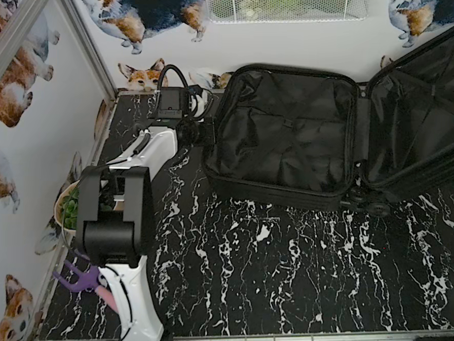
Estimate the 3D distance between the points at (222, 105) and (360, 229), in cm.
47.9
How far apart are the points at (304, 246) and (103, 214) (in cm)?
51.0
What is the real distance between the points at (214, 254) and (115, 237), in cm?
41.1
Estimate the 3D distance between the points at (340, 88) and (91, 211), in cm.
78.7
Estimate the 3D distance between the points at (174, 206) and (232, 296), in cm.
27.3
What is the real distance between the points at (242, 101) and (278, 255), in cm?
47.9
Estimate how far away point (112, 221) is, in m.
0.534
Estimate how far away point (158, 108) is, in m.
0.807
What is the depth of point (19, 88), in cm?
82.5
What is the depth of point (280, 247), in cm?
91.0
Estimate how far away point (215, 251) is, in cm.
90.8
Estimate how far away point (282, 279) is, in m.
0.861
